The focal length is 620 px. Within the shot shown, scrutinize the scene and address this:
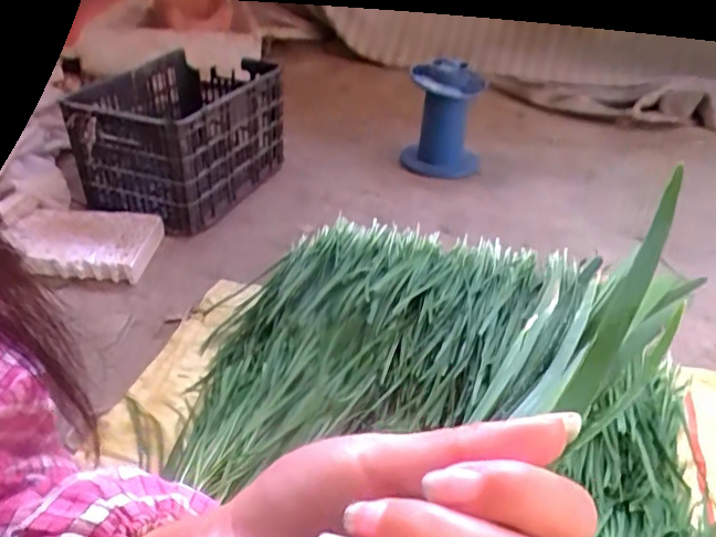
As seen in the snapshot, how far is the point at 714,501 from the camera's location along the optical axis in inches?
37.33

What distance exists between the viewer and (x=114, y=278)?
1348 mm

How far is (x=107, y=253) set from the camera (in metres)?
1.392

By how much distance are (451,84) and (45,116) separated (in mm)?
1183

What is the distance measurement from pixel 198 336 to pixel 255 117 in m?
0.731

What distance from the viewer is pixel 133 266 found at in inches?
54.19

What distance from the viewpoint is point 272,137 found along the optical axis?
5.636 feet

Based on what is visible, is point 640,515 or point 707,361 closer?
point 640,515

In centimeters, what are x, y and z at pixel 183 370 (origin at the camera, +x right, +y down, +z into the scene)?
(-30.7, 18.0, 108.7)

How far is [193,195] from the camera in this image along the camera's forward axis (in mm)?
1446

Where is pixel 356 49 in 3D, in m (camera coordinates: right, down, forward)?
(-0.006, -0.860, 2.418)

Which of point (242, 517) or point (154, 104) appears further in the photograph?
point (154, 104)

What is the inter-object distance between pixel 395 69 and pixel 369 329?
5.144ft

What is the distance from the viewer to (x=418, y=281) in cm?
116.3

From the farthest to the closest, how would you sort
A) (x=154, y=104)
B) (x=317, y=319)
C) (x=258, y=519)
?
(x=154, y=104)
(x=317, y=319)
(x=258, y=519)

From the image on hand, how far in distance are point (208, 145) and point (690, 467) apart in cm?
116.7

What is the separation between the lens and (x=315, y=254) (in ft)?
4.166

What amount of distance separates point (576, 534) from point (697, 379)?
47.76 inches

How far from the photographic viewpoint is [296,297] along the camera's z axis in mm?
1137

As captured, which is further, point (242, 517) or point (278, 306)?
point (278, 306)

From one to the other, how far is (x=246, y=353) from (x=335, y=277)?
233 mm

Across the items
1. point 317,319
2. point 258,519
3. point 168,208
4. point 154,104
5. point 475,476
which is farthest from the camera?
point 154,104

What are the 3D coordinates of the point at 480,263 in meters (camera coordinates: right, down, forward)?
(0.246, -0.010, 1.244)
